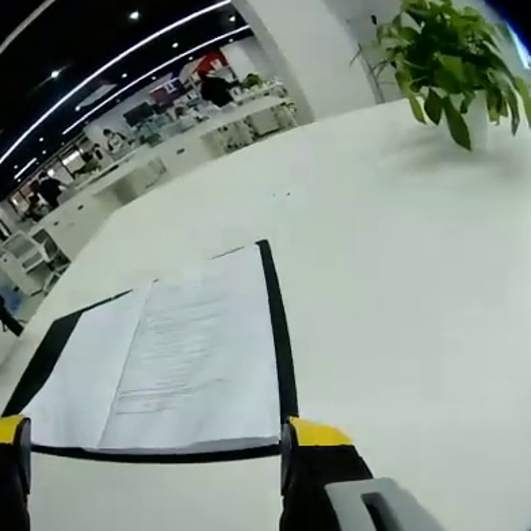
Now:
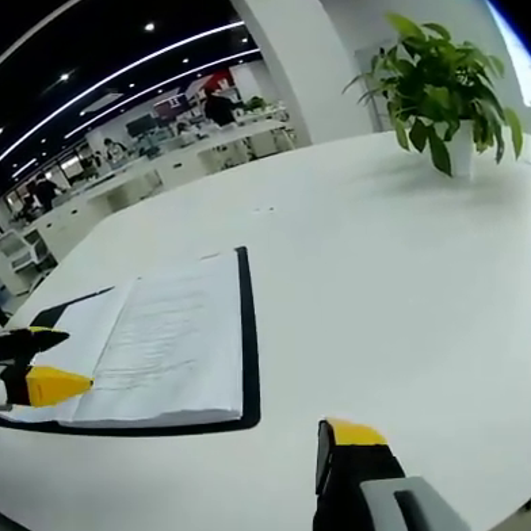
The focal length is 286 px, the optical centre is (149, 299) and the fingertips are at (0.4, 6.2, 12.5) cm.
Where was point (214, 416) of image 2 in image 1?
[251, 443]
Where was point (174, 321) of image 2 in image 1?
[199, 331]
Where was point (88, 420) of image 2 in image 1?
[115, 448]
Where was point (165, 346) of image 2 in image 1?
[192, 360]
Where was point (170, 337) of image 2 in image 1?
[196, 350]
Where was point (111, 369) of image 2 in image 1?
[135, 389]
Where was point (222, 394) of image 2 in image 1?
[259, 419]
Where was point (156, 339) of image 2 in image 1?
[181, 352]
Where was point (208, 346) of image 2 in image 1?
[238, 359]
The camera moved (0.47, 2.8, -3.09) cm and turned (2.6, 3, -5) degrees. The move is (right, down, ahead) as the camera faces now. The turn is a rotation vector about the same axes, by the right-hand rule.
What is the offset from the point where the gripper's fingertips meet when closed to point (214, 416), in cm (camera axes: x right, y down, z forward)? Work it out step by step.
In image 1: (251, 443)
Lens distortion: too large to triangulate
Depth ≈ 22.6 cm
Right of the camera ≈ 5.6 cm
Down from the camera ≈ 10.0 cm
From the fingertips = (right, down, depth) - fingertips = (5.6, 10.0, 22.6) - (0.4, 6.2, 12.5) = (5.2, 3.8, 10.1) cm
Is that point where the fingertips would close? no
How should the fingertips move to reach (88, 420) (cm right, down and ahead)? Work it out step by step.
In image 1: (115, 448)
Lens distortion: too large to triangulate
Depth ≈ 28.5 cm
Right of the camera ≈ -6.6 cm
Down from the camera ≈ 13.1 cm
From the fingertips = (right, down, depth) - fingertips = (-6.6, 13.1, 28.5) - (0.4, 6.2, 12.5) = (-7.0, 6.9, 16.0) cm
Is that point where the fingertips would close? no
